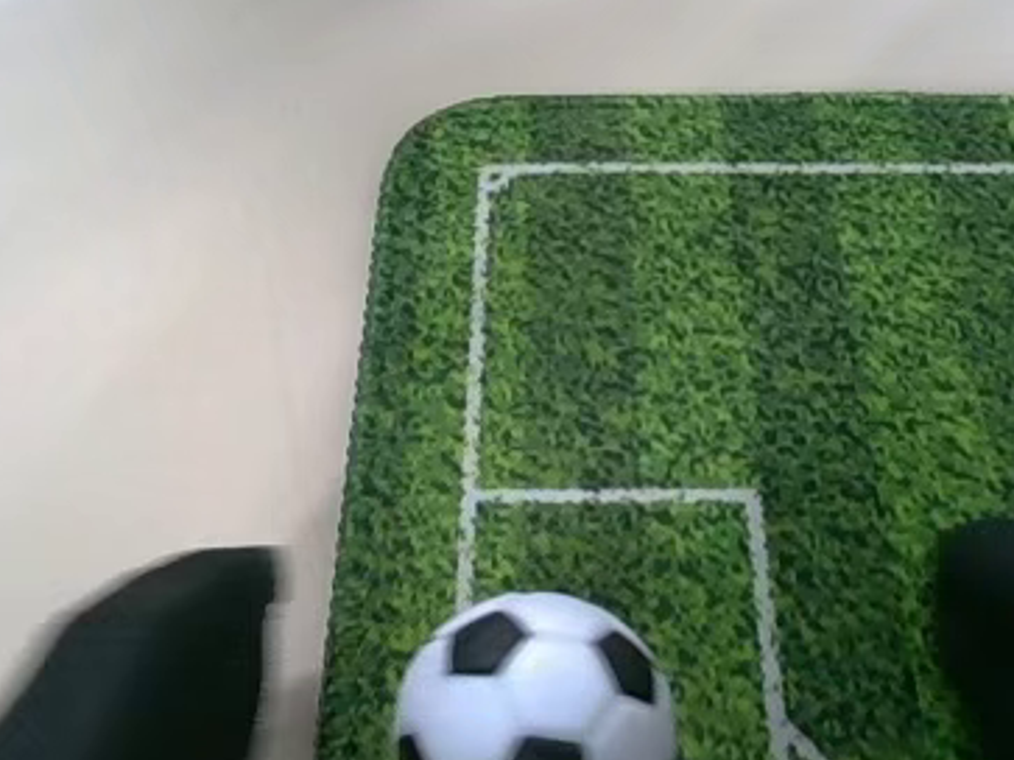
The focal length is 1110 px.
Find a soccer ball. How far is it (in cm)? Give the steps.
Pixel: (534, 713)
Edge pixels: (398, 733), (674, 733)
Span in the image = 674 - 398 = 276 px
Actual span: about 2.2 cm
Depth = focal length * actual span / span in the image = 1110 * 2.2 / 276 = 8.8 cm
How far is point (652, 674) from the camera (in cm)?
9.2
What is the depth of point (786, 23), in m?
0.163
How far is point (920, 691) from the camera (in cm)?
10.3
